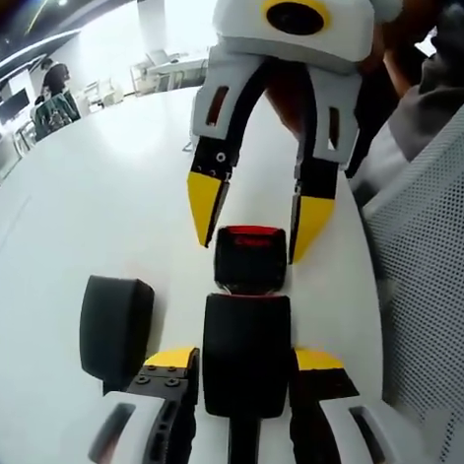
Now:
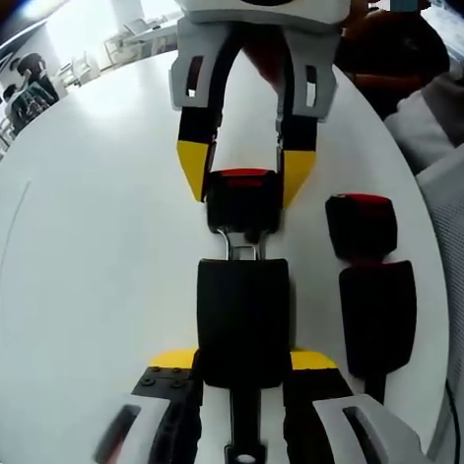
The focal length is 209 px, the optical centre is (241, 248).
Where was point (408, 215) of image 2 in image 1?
[332, 250]
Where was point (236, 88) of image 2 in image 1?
hidden
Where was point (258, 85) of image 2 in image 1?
hidden
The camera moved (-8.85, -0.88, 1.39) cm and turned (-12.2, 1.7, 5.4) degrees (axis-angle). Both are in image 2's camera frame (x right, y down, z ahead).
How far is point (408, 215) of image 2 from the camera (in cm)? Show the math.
In image 1: (332, 250)
Lens distortion: too large to triangulate
Estimated depth ≈ 15.2 cm
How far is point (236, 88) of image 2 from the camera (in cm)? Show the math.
In image 1: hidden, so can't triangulate
Estimated depth ≈ 22.2 cm
